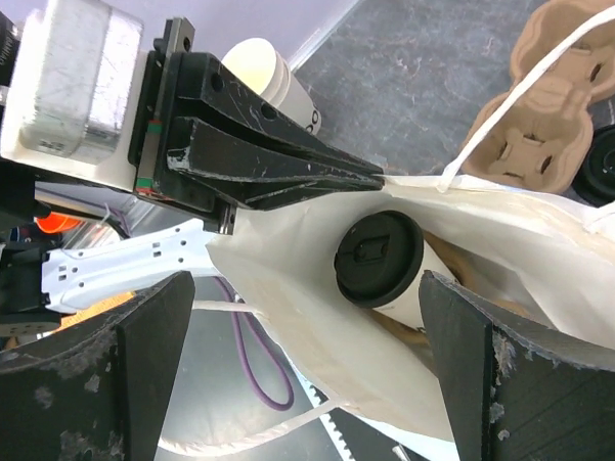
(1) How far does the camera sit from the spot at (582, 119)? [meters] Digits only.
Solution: 0.360
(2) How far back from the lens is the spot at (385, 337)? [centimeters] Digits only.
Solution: 37.3
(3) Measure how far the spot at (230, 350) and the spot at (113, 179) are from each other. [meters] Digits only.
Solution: 0.447
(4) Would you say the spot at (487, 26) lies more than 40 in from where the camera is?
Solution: No
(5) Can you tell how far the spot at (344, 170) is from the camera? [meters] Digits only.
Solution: 0.216
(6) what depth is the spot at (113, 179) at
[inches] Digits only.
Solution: 6.3
